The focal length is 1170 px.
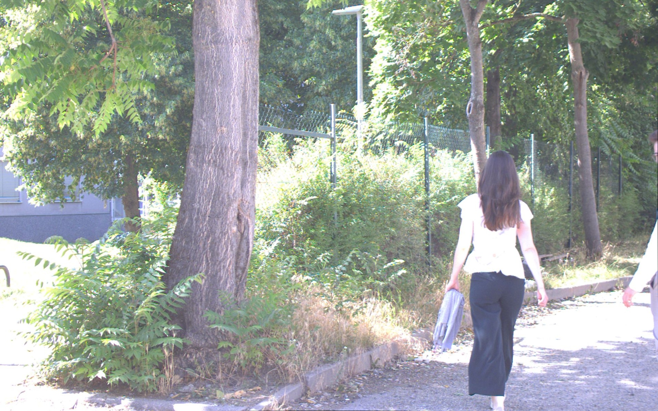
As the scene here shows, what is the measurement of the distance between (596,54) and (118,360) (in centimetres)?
1288

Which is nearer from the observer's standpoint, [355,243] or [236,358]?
[236,358]

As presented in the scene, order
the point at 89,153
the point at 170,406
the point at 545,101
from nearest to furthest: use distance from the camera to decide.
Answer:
the point at 170,406 → the point at 89,153 → the point at 545,101

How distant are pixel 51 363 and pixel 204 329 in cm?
129

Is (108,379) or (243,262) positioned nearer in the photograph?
(108,379)

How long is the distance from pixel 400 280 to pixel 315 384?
2973 millimetres

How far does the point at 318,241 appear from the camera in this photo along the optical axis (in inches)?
434

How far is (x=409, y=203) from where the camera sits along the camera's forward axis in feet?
42.4

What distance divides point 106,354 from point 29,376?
1.48 meters

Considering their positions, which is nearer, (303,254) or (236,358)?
(236,358)

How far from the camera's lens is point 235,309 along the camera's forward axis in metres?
7.98

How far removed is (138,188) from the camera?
26.4 m

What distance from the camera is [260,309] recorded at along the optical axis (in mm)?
8004

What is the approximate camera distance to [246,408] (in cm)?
745

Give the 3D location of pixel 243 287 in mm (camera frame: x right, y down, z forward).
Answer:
(-589, 610, 8353)

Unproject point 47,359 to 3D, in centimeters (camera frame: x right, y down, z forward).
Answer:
(-235, 132, 987)

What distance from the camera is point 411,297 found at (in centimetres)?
1196

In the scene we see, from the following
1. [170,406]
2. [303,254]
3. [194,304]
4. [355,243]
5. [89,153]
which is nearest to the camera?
[170,406]

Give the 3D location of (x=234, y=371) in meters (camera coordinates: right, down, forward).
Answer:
(-0.63, 1.15, 8.00)

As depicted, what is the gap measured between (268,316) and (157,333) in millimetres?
875

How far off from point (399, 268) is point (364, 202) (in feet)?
3.92

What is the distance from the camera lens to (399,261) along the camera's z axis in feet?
41.6

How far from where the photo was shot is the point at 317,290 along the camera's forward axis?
1027cm
